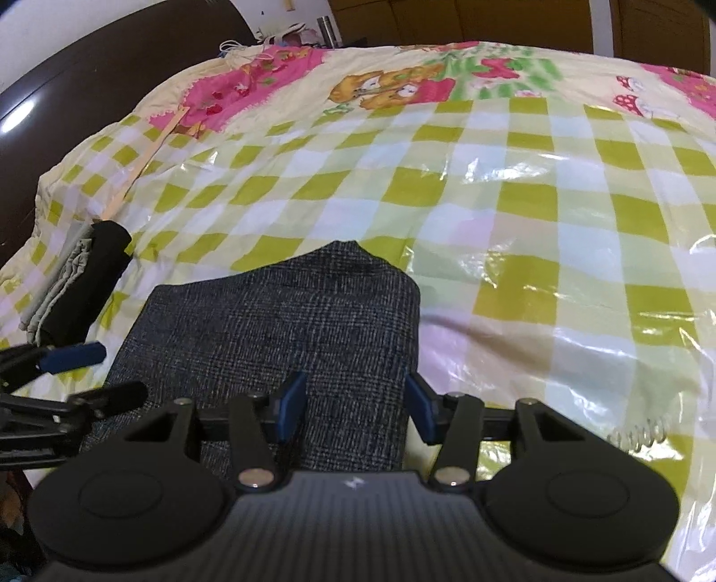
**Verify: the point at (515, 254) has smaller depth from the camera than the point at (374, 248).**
yes

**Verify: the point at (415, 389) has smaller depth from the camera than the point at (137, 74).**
yes

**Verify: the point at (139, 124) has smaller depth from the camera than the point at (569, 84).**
no

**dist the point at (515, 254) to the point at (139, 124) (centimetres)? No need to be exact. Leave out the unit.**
92

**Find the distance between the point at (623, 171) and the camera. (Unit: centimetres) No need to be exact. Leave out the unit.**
24

